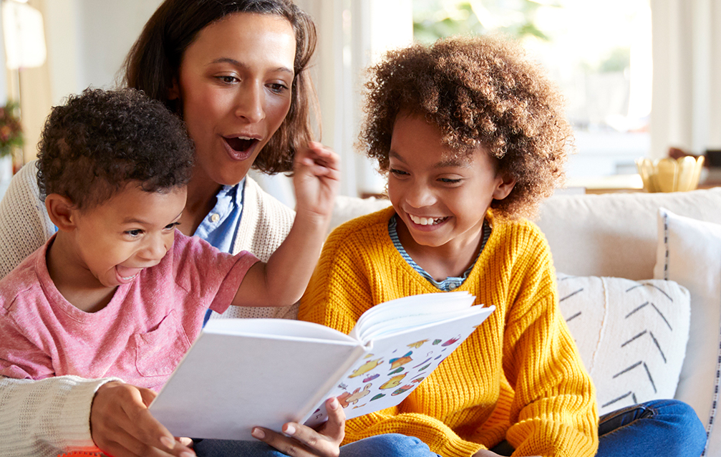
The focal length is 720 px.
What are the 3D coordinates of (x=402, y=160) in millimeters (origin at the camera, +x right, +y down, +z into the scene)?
(71, -115, 1227)

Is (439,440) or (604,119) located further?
(604,119)

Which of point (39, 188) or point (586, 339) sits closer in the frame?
point (39, 188)

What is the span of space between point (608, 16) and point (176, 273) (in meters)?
5.05

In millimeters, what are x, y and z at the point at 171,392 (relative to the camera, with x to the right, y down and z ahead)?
(-196, 170, 743)

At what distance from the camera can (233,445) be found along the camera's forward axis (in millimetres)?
971

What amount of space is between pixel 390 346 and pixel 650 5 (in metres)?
4.60

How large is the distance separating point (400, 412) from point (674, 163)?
1.30m

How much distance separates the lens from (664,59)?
4.74 m

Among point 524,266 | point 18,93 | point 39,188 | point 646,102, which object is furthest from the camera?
point 646,102

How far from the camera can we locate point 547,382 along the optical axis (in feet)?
4.10

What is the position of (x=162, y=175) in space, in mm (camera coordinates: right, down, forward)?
(-258, -70, 935)

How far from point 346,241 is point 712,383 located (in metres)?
0.86

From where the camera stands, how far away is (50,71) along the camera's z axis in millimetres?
4487

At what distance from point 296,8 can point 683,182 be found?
1355 millimetres

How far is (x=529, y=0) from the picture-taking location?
5.40m

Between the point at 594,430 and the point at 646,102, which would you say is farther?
the point at 646,102

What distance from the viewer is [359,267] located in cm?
128

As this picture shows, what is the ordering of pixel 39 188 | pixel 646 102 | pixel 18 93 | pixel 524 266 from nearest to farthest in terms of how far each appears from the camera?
pixel 39 188, pixel 524 266, pixel 18 93, pixel 646 102

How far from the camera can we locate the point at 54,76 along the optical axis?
15.0 feet

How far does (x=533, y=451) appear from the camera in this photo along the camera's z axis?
1.12 meters

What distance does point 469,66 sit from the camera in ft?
3.98

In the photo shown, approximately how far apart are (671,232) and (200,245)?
3.47ft
